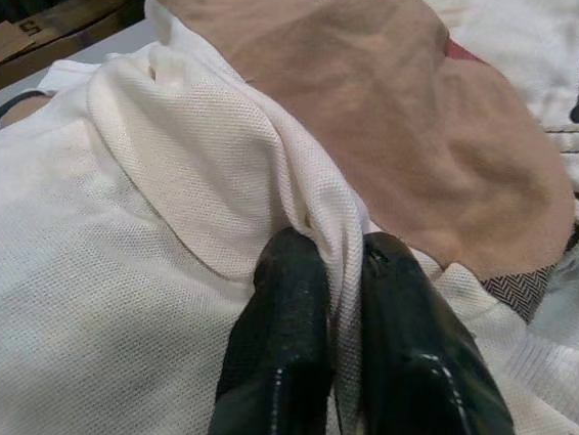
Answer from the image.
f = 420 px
Can you measure the tan cloth at [400, 123] to the surface at [170, 259]? Estimated: 7.1 cm.
Relative to the camera, is the surface at [267, 246] nearer than the tan cloth at [400, 123]? Yes.
whats closer to the camera the surface at [358, 306] or the surface at [469, 129] The surface at [358, 306], I think.
Assess if the surface at [113, 394] is at a larger distance from the camera than the surface at [450, 244]. No.
Estimate depth: the surface at [49, 32]. I'd say 99.2 cm.
Need depth of the surface at [170, 259] from the camera. 9.7 cm, roughly.
What is the true 3D distance from the surface at [49, 32] to the surface at [358, 306]? Somewhere around 117.7 cm.
